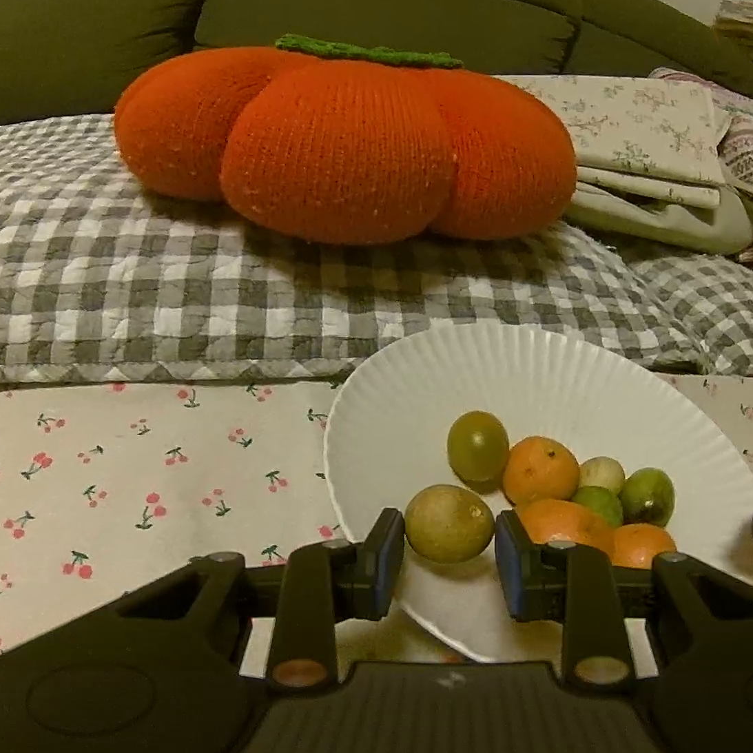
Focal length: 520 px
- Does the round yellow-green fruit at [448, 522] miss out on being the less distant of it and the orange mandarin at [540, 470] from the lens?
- no
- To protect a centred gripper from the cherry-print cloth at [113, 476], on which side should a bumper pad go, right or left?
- left
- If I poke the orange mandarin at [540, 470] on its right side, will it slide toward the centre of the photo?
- yes
